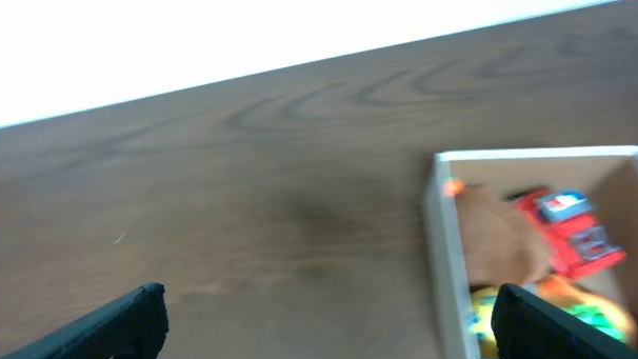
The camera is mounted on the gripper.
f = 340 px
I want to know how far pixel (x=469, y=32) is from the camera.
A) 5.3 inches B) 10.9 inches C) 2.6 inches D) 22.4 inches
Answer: D)
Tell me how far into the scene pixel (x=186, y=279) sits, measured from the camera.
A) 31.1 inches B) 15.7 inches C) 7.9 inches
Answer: B)
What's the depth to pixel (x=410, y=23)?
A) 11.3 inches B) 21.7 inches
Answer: B)
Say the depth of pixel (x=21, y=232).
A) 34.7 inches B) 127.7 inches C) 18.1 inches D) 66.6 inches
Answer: C)
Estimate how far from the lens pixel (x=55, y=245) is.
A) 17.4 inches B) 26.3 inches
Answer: A)
